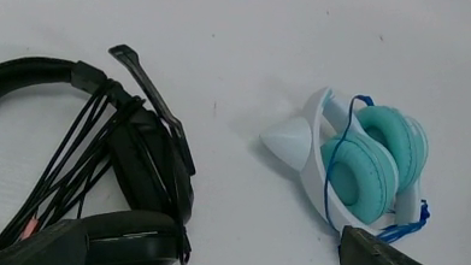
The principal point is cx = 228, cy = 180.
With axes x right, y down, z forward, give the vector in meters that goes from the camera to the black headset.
[-0.062, -0.027, 0.335]
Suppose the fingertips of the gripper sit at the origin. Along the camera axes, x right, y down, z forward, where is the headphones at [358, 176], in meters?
[0.119, -0.020, 0.264]
